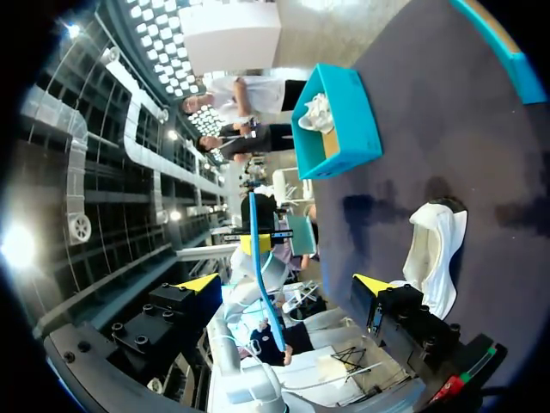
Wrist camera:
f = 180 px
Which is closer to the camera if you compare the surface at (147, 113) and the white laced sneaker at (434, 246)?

the white laced sneaker at (434, 246)

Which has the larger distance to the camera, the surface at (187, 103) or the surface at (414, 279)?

the surface at (187, 103)

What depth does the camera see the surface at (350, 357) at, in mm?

approximately 1951 mm

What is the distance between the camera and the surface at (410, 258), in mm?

approximately 265 mm

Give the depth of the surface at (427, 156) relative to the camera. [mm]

approximately 281 mm

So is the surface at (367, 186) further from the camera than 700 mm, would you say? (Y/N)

N

